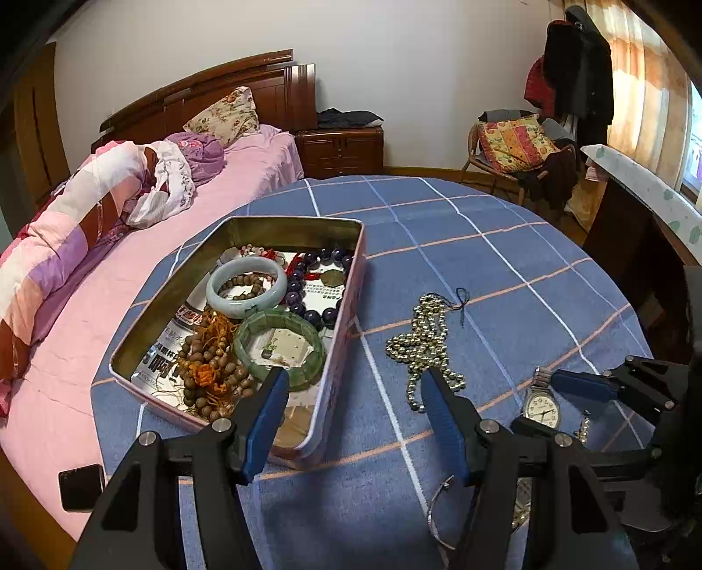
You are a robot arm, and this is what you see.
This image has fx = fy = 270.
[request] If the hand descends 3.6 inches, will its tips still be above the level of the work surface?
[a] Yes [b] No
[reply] b
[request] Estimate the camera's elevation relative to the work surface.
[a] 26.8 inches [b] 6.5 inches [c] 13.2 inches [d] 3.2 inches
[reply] b
